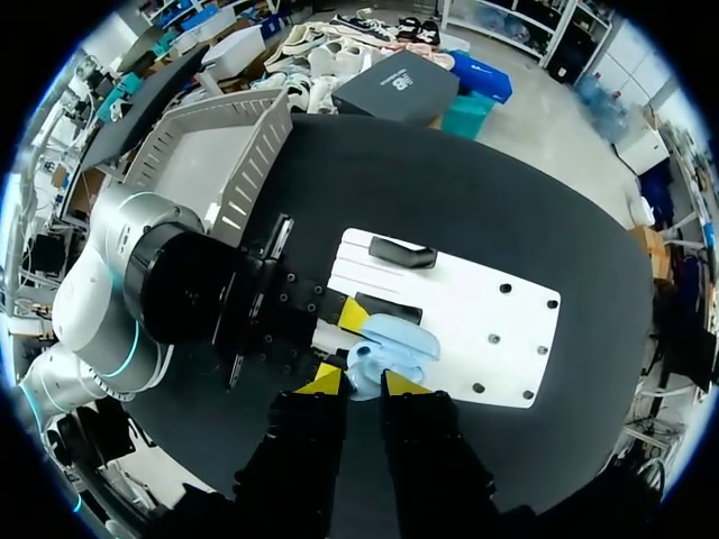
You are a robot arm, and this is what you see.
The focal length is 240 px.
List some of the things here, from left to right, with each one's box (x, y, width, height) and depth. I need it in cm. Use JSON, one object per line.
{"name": "gray plastic crate", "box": [125, 89, 167, 158], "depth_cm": 32.0}
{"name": "white shoe", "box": [285, 73, 27, 39], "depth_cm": 51.6}
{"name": "white shoe", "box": [307, 76, 39, 39], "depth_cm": 54.3}
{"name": "white board", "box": [313, 229, 248, 179], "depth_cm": 24.2}
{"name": "dark gray shoe box", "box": [333, 51, 126, 75], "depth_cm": 44.6}

